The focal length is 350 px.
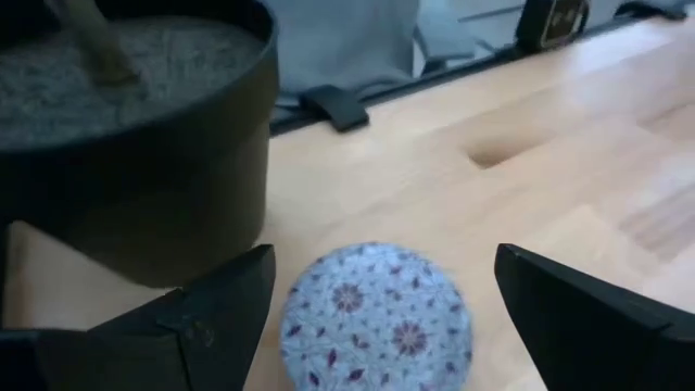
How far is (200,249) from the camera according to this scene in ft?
0.507

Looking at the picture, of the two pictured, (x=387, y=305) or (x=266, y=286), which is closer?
(x=266, y=286)

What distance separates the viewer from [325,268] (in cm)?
13.5

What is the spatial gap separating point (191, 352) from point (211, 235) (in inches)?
3.72

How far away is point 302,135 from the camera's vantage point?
25.9 cm

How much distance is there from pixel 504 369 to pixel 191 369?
0.430ft

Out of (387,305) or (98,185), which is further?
(387,305)

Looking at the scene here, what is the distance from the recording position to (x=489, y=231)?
0.198 m

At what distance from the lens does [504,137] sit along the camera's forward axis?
0.847ft

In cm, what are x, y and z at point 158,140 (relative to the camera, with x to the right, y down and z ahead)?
(-5.6, -1.7, 10.3)

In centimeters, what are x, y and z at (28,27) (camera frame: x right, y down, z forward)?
(-13.3, -7.1, 14.6)

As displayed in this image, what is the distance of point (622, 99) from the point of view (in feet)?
0.969

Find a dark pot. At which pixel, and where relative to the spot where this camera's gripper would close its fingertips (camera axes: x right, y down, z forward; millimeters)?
[131, 141], offset (-71, -35, -11)

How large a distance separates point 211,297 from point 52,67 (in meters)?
0.135

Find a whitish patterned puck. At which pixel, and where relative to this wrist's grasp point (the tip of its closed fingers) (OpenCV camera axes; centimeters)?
(374, 315), offset (-0.2, 2.1, 1.2)

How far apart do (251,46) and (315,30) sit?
158mm

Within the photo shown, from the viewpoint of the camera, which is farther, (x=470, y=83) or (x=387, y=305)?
(x=470, y=83)

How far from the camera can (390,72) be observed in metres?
0.316

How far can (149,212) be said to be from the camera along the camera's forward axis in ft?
0.402
